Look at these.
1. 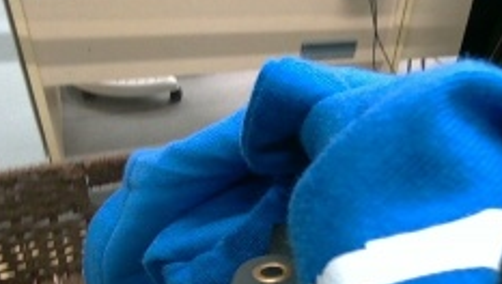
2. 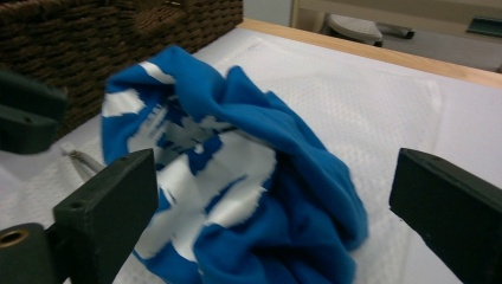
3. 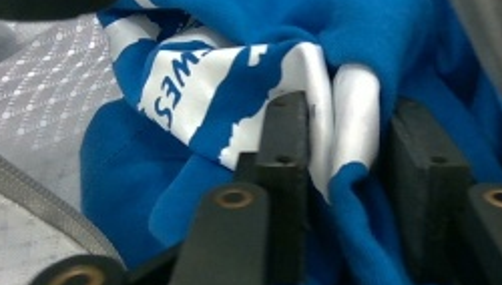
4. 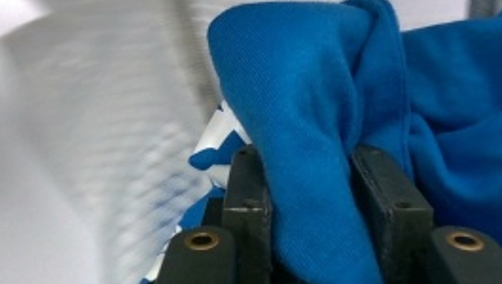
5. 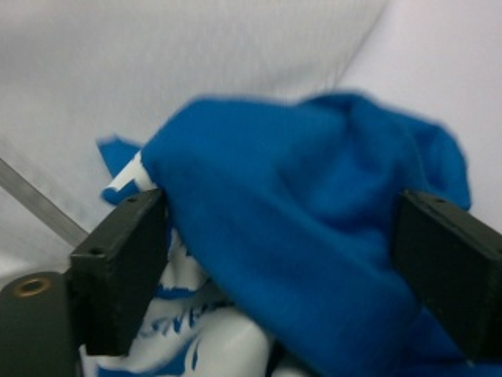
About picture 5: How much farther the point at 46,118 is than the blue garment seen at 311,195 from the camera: 0.1 m.
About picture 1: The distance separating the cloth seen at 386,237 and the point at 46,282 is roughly 0.4 m.
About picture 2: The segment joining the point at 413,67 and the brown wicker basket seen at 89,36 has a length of 0.4 m.
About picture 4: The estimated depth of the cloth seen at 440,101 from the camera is 0.1 m.
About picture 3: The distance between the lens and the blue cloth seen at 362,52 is 0.1 m.
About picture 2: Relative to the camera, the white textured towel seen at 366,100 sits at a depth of 0.3 m.
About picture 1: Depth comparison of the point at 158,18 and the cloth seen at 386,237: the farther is the point at 158,18.
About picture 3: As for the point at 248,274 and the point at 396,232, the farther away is the point at 396,232.
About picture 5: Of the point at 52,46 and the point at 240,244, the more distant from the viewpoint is the point at 52,46.
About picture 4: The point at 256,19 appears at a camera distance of 0.1 m.
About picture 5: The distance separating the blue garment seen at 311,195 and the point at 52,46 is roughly 0.2 m.
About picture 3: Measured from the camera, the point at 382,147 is 0.1 m away.
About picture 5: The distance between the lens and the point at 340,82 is 0.2 m.
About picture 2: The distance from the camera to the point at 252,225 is 0.1 m.
